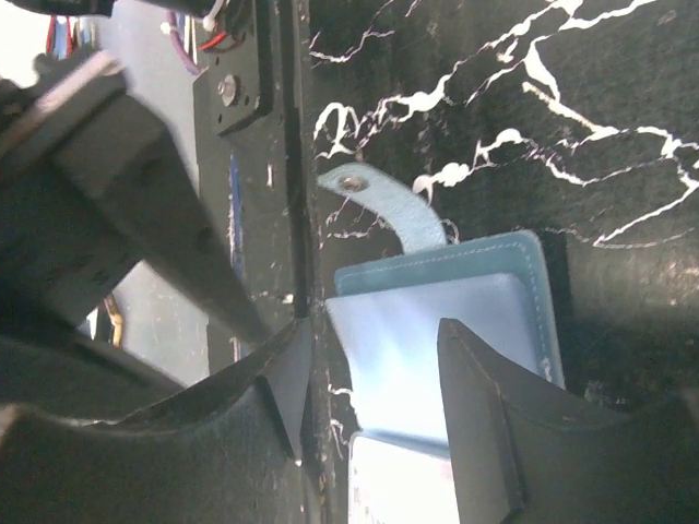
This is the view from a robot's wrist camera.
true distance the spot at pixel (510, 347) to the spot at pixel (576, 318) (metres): 0.02
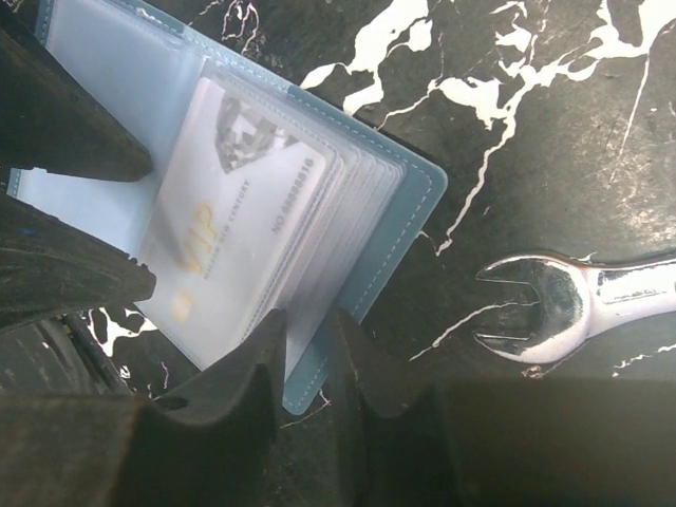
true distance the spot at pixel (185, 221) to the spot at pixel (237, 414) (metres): 0.10
